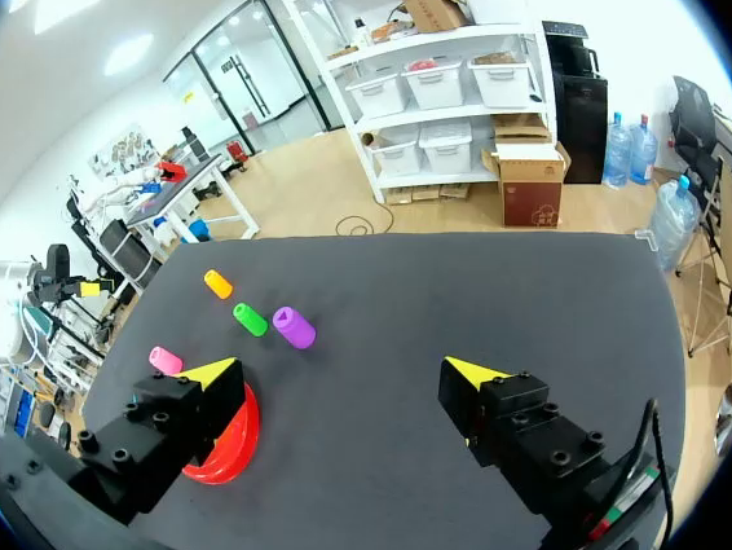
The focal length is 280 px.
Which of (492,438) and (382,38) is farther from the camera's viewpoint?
(382,38)

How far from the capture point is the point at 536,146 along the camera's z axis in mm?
1066

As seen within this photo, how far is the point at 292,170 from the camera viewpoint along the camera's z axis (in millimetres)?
2872

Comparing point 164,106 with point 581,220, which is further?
point 164,106

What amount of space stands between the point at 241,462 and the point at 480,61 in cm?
157.0

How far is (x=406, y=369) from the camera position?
0.288 metres

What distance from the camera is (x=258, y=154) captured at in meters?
3.982

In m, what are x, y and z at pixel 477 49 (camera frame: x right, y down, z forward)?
(0.682, -1.303, 1.090)

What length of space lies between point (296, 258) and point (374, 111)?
1.255 meters

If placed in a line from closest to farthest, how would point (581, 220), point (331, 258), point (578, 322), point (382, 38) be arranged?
point (578, 322)
point (331, 258)
point (382, 38)
point (581, 220)

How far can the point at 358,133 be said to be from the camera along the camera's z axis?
4.875ft

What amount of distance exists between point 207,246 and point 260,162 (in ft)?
11.575

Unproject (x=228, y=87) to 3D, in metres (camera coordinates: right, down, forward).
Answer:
(-2.255, -3.134, 3.336)

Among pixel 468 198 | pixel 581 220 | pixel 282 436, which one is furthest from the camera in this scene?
pixel 468 198

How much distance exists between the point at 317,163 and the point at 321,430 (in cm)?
288.0

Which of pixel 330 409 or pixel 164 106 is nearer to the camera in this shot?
pixel 330 409

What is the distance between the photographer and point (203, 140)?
407.8 centimetres

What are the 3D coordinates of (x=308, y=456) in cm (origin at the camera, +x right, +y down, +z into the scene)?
(-6.1, 20.2, 25.1)

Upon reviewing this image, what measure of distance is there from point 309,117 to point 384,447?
14.067 ft

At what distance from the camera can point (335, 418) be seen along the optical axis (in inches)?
10.80

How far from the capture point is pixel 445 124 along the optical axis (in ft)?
4.848

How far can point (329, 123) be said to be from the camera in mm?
3438

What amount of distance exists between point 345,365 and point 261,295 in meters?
0.218
